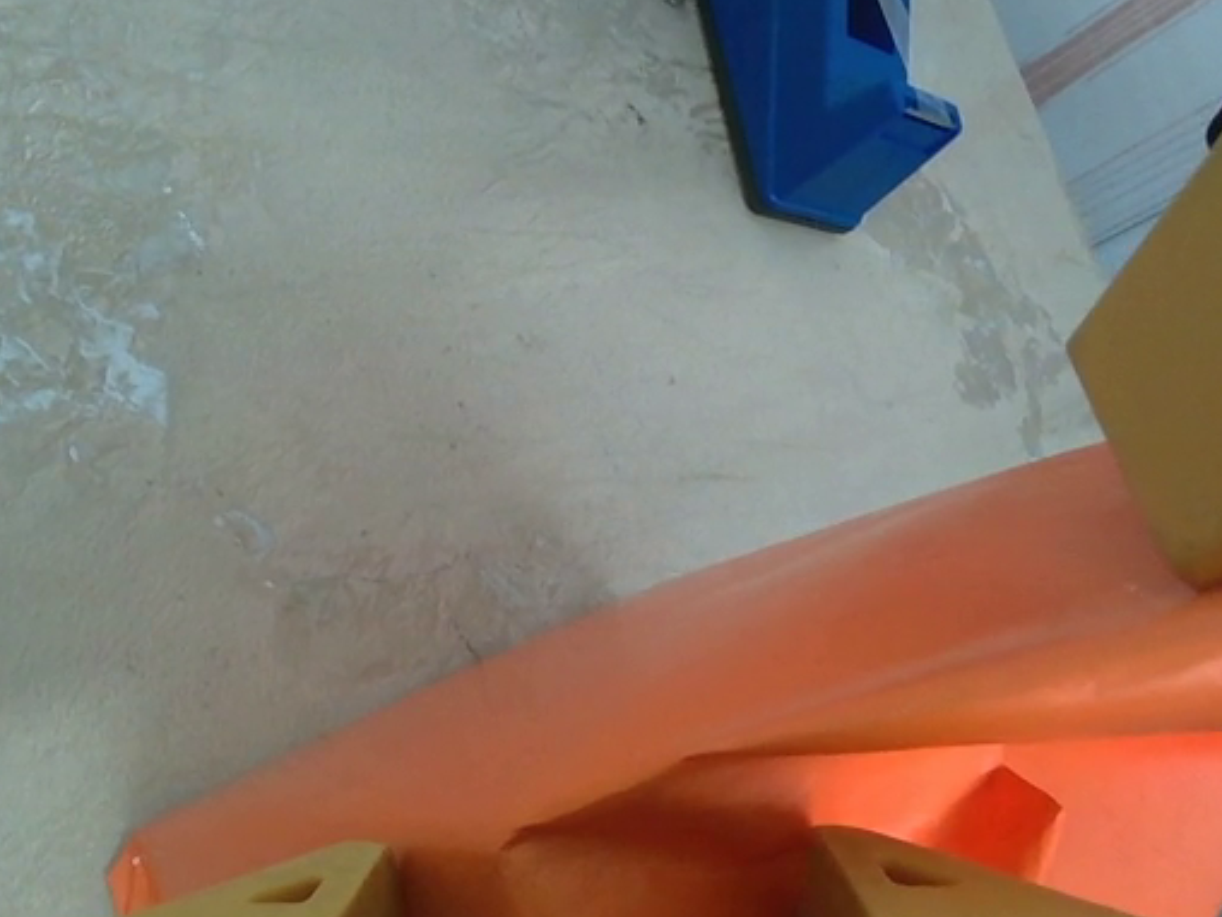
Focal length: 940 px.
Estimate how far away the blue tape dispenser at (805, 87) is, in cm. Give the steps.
Actual span ≈ 7.4 cm
Opposite edges: (722, 108), (909, 62)
Span in pixels = √((909 − 722)² + (108 − 62)²) = 193 px
Depth = focal length × actual span ÷ span in pixels = 940 × 7.4 ÷ 193 = 36.0 cm
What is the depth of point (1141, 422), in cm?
8.5
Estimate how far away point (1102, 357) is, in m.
0.09
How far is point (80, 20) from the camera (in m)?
0.23
